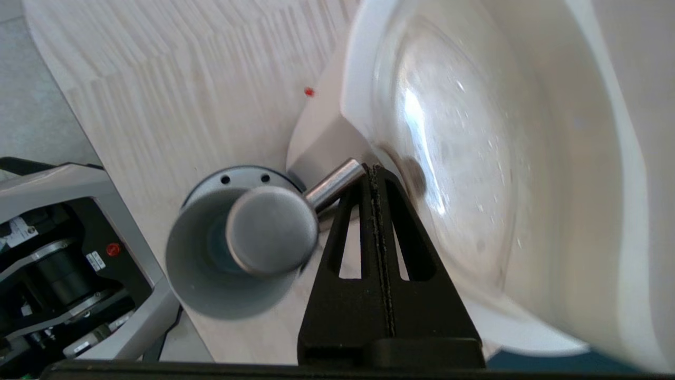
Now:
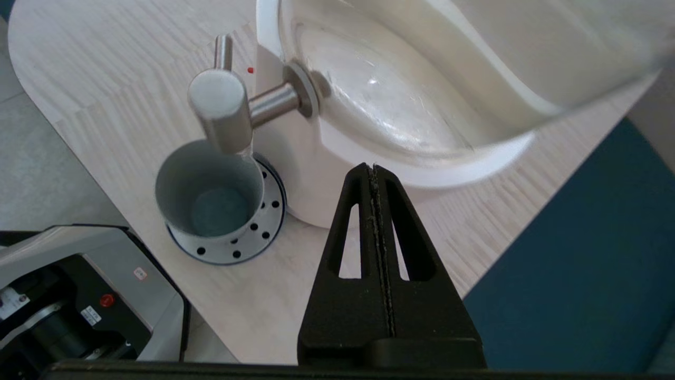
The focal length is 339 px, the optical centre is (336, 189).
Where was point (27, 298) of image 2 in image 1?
[36, 231]
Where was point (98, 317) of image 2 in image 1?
[102, 264]
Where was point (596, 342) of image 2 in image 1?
out of view
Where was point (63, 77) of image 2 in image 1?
[81, 35]
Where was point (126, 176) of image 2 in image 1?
[140, 168]
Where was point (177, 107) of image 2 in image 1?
[209, 93]
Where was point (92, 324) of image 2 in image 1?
[95, 270]
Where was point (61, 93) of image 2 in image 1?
[77, 54]
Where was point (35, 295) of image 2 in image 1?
[44, 229]
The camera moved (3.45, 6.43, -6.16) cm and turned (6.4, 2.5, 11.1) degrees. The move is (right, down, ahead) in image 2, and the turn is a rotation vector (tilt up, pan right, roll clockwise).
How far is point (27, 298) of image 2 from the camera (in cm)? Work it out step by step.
In image 1: (36, 231)
Lens distortion: small
Corrected for the turn = (36, 231) rotated by (-6.4, -2.5, -11.1) degrees = (17, 336)
Shift in y = 336 - 298 = 38 px
Pixels from centre = 336 - 189 = 147 px
Depth = (focal length × move down - pixels from centre × move ahead) / shift = (339 × 6.43 - 147 × (-6.16)) / 38 = (2179.77 - (-905.52)) / 38 = 3085.29 / 38 = 81.2 cm
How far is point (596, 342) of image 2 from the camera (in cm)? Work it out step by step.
In image 1: out of view, so can't triangulate
Estimated depth ≈ 79.2 cm
